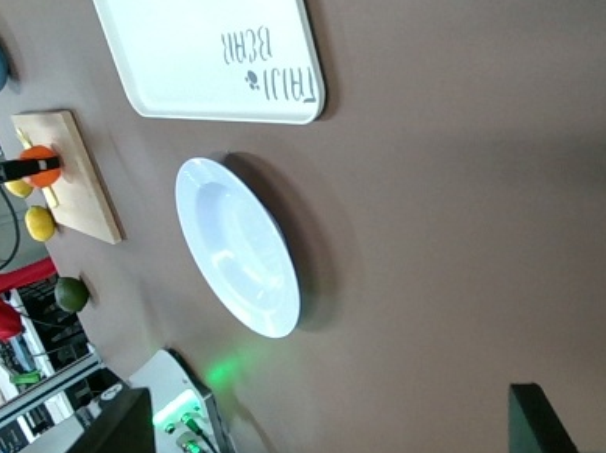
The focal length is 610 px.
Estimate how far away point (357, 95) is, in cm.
47.6
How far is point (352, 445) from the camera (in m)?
0.727
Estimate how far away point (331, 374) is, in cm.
69.4
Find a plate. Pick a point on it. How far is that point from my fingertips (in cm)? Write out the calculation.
Where the fingertips would meet: pixel (333, 393), depth: about 16.4 cm
Plate: pixel (236, 242), depth: about 71.0 cm
Ahead = object depth - fingertip depth = 71.0 - 16.4 = 54.6 cm
Right of the fingertips: about -15.0 cm
Down from the fingertips: about 2.1 cm
Distance = sqrt(ahead^2 + right^2 + down^2) = sqrt(54.6^2 + (-15.0)^2 + 2.1^2) = 56.7 cm
